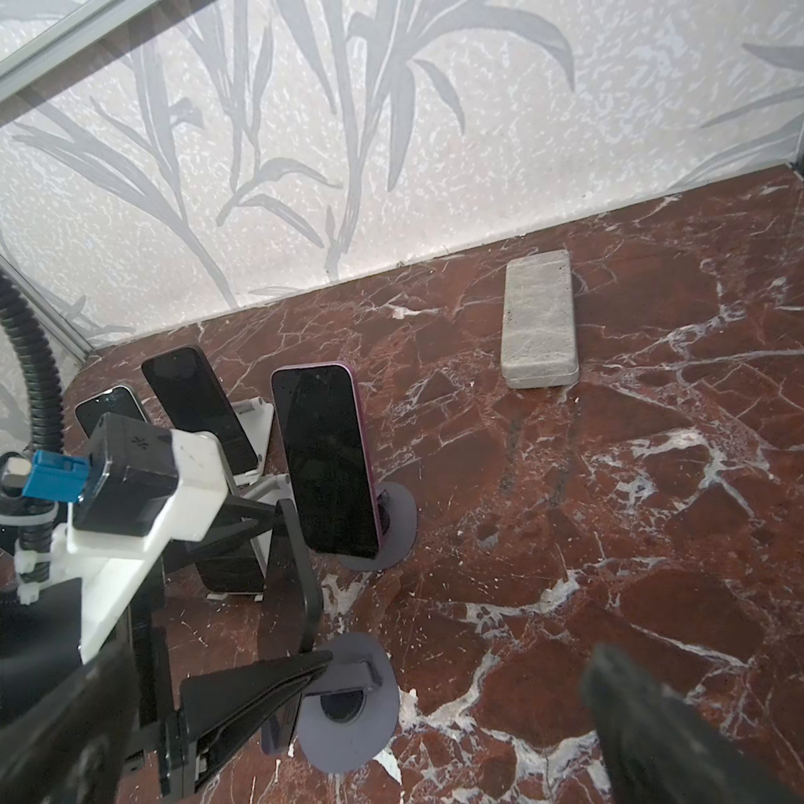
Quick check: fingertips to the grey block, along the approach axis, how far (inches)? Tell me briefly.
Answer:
That'd be 14.1 inches.
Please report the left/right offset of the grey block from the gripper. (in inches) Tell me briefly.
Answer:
About 6.8 inches to the right, I think.
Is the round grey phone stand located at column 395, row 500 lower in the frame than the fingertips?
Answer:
No.
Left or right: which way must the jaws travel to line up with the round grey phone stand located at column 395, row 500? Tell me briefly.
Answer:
Hmm, right.
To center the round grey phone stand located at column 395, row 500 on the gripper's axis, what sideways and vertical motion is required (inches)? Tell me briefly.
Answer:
Go 1.3 inches to the right and 6.9 inches down.
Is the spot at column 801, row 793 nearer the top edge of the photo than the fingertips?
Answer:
No.
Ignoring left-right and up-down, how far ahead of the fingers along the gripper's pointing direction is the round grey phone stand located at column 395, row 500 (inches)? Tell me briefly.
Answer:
11.0 inches along the approach axis.
